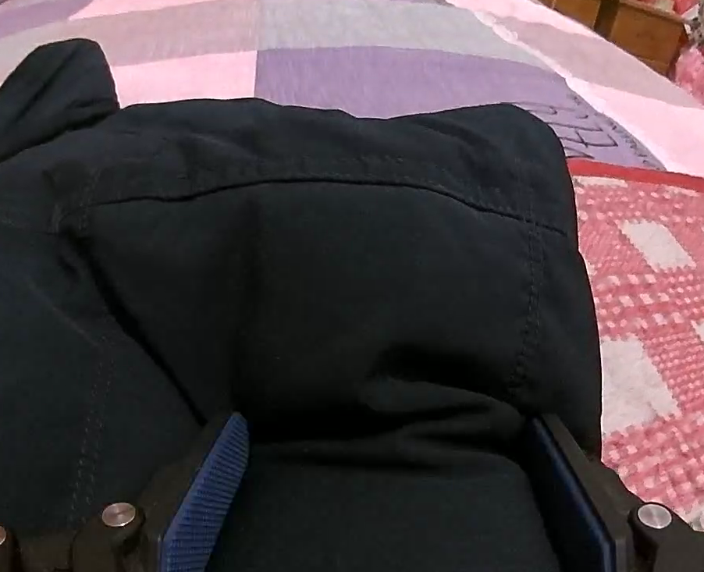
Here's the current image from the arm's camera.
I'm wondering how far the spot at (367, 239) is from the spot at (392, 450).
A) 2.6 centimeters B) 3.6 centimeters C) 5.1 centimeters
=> C) 5.1 centimeters
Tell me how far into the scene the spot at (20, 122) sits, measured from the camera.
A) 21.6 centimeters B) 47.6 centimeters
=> A) 21.6 centimeters
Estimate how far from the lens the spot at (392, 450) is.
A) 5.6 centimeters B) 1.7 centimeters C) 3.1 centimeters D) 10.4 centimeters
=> D) 10.4 centimeters
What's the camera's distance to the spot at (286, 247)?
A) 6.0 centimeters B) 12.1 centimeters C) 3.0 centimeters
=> B) 12.1 centimeters
